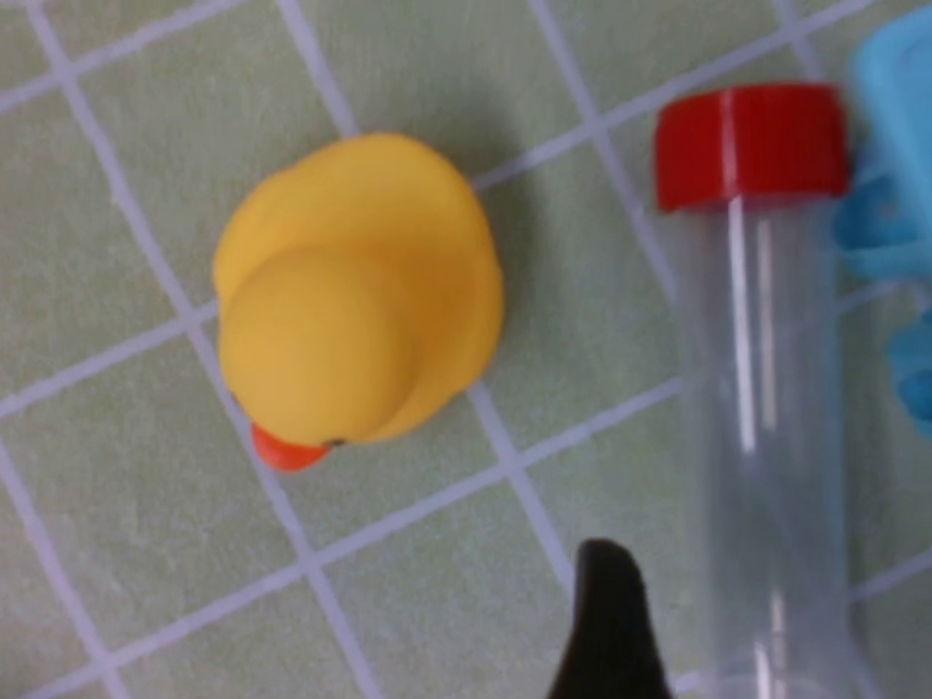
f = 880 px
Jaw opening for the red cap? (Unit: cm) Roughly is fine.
2 centimetres.
